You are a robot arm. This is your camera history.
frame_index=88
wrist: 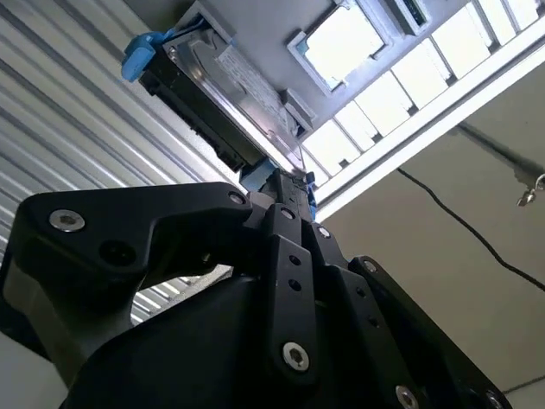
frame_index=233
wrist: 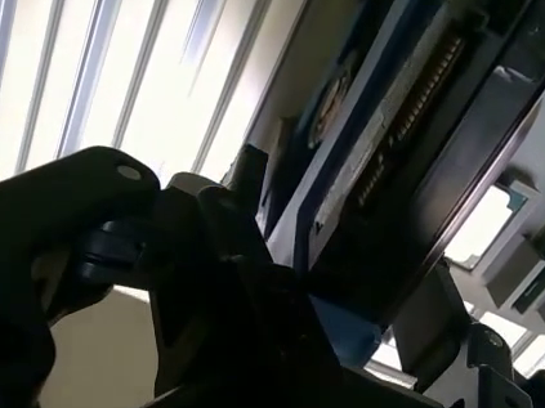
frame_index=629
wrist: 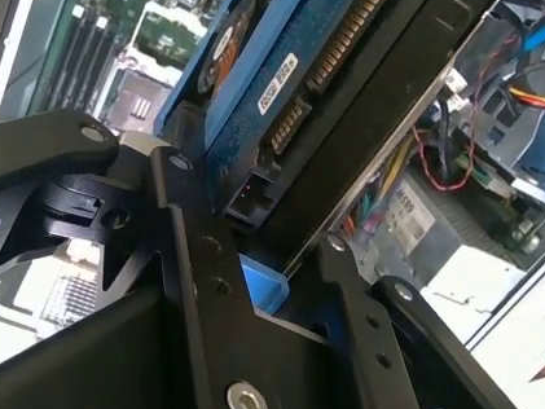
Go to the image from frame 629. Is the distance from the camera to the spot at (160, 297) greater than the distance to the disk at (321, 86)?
Nope
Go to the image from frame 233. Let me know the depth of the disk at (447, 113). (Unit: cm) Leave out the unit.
8.5
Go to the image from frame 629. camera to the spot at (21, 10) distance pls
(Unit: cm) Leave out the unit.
27.2
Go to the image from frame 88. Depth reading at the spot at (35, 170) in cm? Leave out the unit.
34.3
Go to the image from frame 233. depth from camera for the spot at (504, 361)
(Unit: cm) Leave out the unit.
10.7
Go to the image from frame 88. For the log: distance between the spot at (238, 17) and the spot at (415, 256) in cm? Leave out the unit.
104.0
